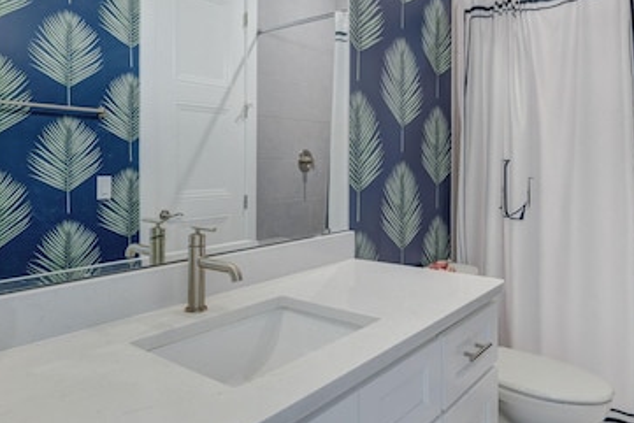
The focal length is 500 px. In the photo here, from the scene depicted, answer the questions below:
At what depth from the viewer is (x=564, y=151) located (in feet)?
6.35

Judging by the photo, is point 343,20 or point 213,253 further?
point 343,20

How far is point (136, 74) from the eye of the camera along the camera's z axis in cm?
107

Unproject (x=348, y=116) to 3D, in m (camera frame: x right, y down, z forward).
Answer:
(0.11, -0.33, 1.68)

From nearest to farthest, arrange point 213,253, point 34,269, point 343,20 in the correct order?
point 34,269
point 213,253
point 343,20

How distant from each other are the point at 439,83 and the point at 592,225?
2.77ft

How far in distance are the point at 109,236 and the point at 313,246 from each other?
64 cm

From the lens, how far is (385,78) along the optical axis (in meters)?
1.84

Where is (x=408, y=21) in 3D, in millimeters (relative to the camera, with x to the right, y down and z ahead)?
(365, -759, 1938)

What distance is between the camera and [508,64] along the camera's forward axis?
207 centimetres

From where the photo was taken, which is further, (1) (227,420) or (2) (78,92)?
(2) (78,92)

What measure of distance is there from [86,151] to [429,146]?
1477 millimetres

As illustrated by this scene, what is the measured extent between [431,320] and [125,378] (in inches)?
22.6

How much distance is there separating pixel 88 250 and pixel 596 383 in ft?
5.13

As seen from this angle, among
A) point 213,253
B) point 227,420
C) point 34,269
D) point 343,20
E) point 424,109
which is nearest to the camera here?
point 227,420

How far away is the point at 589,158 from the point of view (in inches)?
74.2

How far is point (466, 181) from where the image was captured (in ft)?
7.30

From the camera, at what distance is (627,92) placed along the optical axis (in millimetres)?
1776

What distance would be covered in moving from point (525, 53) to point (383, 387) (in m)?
1.66

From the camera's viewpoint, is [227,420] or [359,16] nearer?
[227,420]

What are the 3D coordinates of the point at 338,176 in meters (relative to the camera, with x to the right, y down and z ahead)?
(0.07, -0.12, 1.67)

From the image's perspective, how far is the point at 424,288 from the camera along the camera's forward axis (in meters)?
1.26

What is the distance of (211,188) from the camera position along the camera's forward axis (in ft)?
4.17
